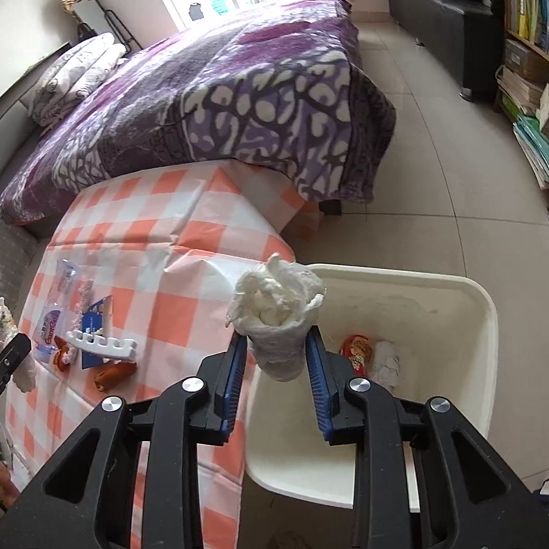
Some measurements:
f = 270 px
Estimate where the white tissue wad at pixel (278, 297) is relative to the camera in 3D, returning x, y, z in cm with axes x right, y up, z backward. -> (0.0, -1.2, -10.8)
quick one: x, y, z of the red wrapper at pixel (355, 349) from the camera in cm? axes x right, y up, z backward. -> (12.9, -13.1, -41.5)
